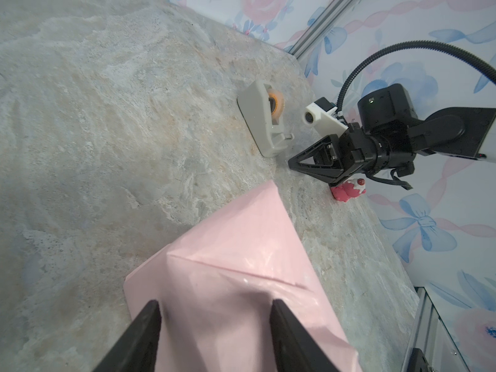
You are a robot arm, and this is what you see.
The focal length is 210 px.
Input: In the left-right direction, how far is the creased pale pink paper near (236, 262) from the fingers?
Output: right: 1.0 cm
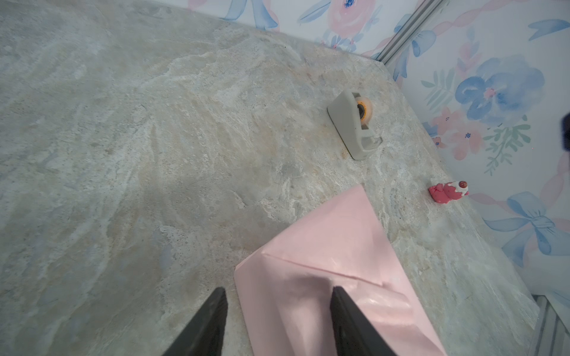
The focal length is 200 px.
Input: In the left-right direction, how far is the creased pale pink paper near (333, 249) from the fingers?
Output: right: 2.9 cm
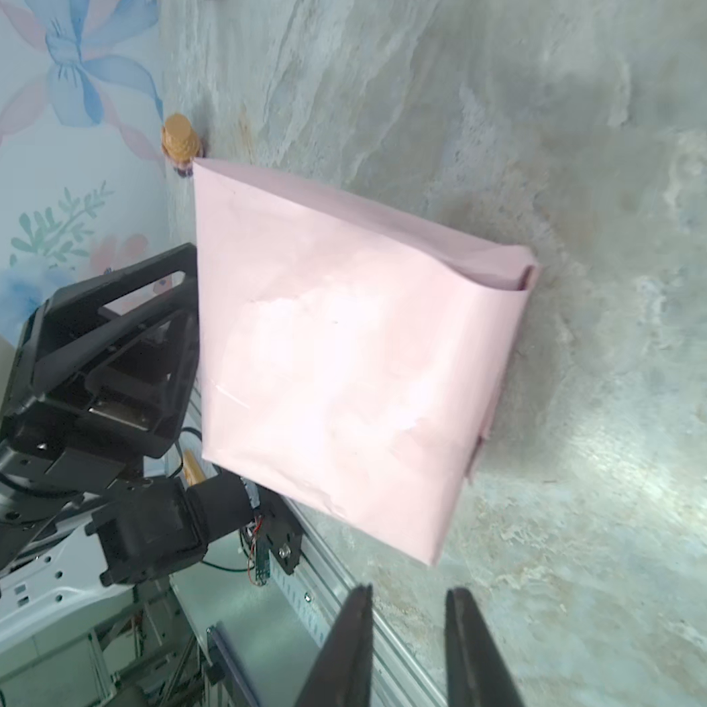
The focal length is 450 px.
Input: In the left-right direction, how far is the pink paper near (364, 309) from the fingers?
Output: left: 1.4 cm
